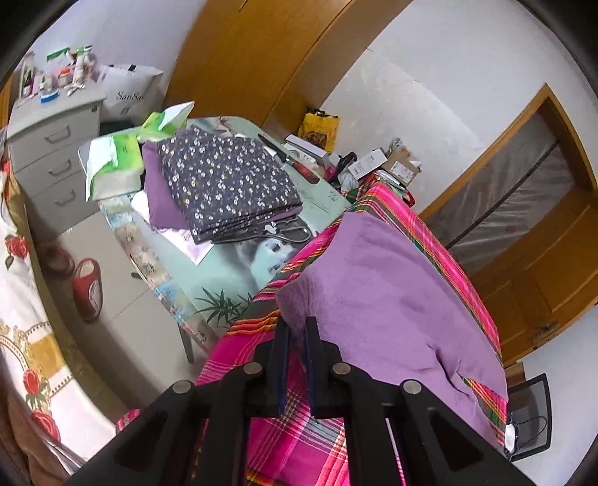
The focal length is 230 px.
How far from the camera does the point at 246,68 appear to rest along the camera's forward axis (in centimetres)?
72.8

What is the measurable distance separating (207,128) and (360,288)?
60.2cm

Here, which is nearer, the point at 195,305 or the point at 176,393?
the point at 176,393

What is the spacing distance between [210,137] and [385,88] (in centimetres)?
124.6

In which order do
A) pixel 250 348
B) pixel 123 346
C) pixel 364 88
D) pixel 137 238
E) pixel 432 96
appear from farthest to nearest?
pixel 364 88
pixel 432 96
pixel 123 346
pixel 137 238
pixel 250 348

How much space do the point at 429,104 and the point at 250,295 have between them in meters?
1.43

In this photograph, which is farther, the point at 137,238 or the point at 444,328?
the point at 444,328

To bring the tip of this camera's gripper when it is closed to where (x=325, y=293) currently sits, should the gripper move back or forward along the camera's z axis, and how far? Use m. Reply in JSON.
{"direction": "forward", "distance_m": 0.094}

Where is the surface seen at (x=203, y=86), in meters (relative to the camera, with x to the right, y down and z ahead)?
(-0.462, -0.865, 0.815)

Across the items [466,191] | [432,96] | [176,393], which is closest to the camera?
[176,393]

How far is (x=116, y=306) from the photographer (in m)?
0.66

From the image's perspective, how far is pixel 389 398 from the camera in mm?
66

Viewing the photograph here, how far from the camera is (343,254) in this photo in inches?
10.96

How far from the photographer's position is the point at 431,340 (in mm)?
285

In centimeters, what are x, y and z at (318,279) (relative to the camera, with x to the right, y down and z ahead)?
(2.2, 1.7, 23.1)

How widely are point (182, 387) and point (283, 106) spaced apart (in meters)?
1.16

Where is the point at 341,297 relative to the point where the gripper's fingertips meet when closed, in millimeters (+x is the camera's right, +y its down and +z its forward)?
(46, 2, 105)

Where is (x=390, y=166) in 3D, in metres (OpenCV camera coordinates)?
(0.534, -0.548, 1.152)

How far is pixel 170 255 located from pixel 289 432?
0.28 metres

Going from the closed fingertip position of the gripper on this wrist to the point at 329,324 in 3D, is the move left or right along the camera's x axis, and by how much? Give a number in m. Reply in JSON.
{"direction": "right", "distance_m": 0.031}

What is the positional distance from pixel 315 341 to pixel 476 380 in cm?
48.3

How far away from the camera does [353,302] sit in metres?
0.24

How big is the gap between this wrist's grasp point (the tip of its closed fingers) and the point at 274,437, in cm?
9.7

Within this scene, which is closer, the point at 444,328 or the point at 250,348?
the point at 250,348

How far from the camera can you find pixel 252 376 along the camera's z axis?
0.244ft

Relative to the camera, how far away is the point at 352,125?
1229 millimetres

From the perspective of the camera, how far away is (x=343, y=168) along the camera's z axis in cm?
134.4
